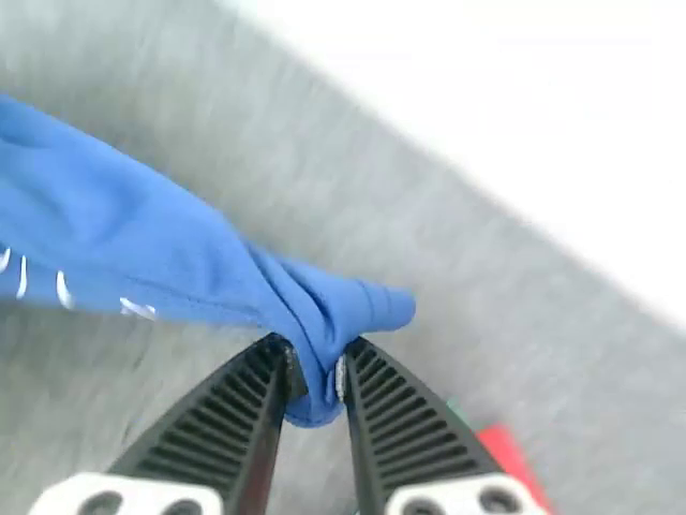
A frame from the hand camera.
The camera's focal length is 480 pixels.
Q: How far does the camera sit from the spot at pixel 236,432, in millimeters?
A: 91mm
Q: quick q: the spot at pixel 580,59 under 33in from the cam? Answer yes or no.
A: yes
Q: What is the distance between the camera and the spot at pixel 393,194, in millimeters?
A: 456mm
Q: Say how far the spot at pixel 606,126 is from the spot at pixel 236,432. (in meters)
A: 0.432m
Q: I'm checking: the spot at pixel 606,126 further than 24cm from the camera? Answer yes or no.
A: yes
